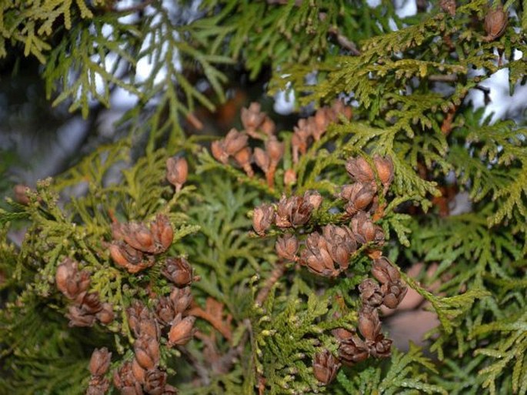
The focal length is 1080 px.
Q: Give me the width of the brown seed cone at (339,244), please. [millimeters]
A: 7 mm
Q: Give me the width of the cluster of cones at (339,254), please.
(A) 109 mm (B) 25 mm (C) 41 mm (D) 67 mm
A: B
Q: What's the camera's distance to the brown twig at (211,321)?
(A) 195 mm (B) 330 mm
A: B
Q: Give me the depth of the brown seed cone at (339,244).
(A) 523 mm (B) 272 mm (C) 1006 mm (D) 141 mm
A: B
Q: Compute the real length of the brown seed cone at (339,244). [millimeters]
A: 11 mm
